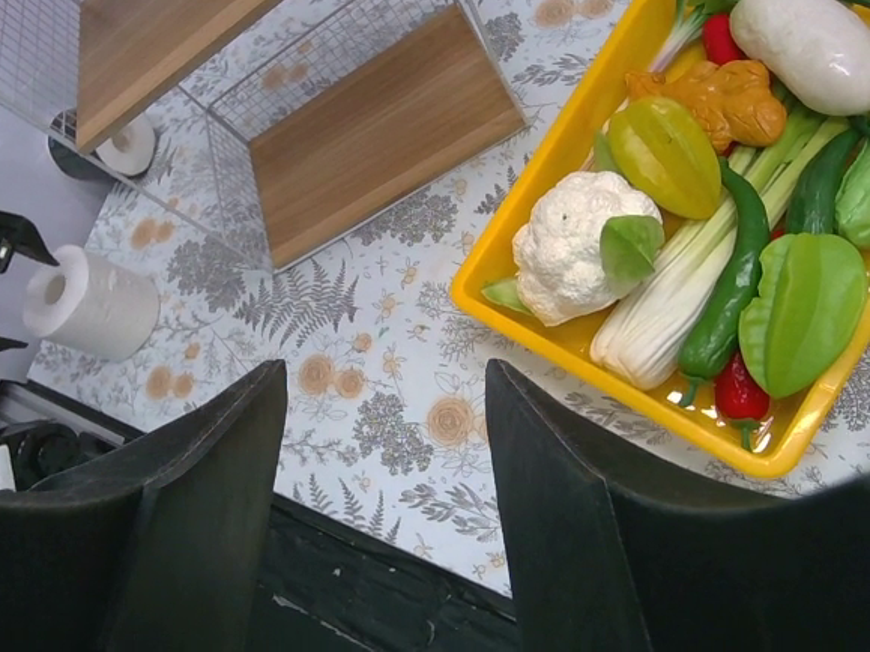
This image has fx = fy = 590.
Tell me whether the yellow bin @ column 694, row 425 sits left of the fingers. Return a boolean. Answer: False
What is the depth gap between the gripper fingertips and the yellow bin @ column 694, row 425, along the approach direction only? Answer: 85 millimetres.
